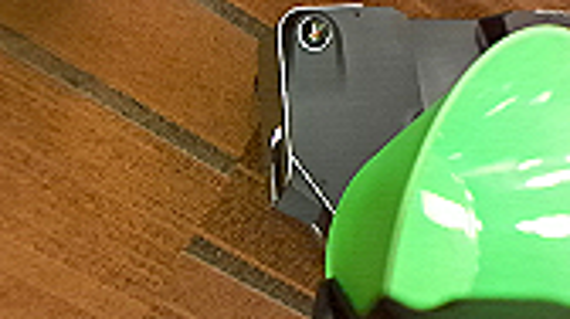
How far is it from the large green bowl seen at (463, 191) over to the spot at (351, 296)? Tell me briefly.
10.1 cm

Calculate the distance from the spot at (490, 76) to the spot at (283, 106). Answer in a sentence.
My estimate is 31.9 cm.

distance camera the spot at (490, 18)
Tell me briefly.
Approximately 56.4 cm.

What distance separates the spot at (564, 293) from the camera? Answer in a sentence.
The depth is 18.6 cm.

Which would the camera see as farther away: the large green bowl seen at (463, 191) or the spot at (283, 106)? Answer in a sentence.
The spot at (283, 106) is more distant.

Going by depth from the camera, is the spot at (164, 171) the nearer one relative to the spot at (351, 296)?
No

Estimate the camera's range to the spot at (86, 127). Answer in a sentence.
It's about 69.2 cm away.

